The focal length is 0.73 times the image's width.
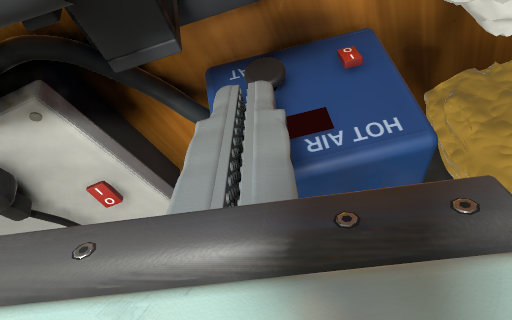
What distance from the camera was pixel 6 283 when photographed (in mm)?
69

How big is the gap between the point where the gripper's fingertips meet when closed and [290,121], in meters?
0.033

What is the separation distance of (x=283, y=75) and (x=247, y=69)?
21mm

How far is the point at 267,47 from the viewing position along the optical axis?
0.247m

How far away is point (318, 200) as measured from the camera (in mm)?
75

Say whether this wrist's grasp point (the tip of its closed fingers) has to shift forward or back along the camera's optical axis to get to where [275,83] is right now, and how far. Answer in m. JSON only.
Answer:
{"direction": "forward", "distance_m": 0.027}

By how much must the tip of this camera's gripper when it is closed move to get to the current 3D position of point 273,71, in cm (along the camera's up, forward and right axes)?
(2.4, 2.9, 1.4)

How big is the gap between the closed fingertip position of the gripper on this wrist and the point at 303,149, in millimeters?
37

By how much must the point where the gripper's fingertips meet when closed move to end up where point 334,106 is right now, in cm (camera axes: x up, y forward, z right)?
(0.4, 2.6, 4.7)

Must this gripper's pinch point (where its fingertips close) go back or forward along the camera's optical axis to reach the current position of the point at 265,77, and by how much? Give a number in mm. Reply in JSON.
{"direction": "forward", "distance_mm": 28}

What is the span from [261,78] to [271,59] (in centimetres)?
1.6

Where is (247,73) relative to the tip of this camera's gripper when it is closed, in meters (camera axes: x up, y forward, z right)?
(0.023, 0.032, -0.001)

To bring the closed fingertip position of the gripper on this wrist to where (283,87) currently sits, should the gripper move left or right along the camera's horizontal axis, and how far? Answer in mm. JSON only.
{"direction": "right", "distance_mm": 20}

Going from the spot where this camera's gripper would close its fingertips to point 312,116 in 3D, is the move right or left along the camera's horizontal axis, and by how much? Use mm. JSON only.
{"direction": "right", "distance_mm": 35}

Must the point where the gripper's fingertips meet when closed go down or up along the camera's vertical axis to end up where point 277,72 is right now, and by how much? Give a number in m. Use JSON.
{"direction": "up", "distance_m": 0.023}

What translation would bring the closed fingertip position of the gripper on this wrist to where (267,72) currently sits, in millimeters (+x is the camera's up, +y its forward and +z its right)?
(23, 30, 10)

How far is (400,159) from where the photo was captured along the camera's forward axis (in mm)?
195

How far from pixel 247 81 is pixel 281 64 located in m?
0.022

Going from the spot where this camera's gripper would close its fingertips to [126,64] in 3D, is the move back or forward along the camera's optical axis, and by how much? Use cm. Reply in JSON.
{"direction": "back", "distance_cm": 2.8}

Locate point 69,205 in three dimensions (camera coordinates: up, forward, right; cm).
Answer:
(-3.2, 27.1, -13.3)
